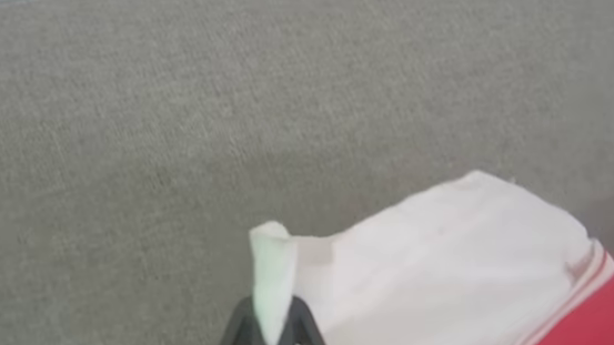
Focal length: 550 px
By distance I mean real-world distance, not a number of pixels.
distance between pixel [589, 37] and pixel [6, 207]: 299 millimetres
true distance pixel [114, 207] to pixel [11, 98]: 61 millimetres
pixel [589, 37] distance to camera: 308 millimetres
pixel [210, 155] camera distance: 225 millimetres
